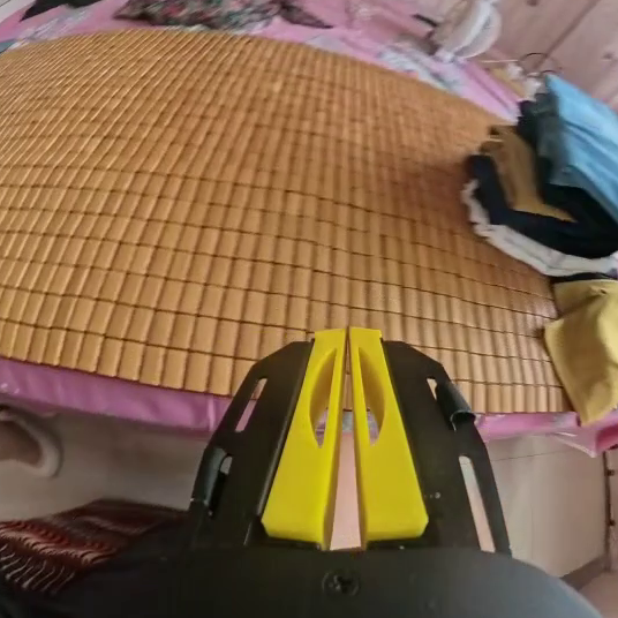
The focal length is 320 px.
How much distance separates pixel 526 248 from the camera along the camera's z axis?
345 millimetres

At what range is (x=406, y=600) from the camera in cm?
3.6

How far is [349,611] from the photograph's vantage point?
3.6 cm

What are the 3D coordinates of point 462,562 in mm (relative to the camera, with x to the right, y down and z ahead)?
(25, 43, 40)

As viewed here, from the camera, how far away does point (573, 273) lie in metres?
0.327

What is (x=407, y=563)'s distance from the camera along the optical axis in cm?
4.2

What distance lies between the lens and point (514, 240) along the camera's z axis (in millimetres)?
341

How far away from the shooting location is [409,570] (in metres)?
0.041

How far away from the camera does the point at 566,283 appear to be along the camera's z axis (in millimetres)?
330

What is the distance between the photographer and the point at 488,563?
3.9 centimetres
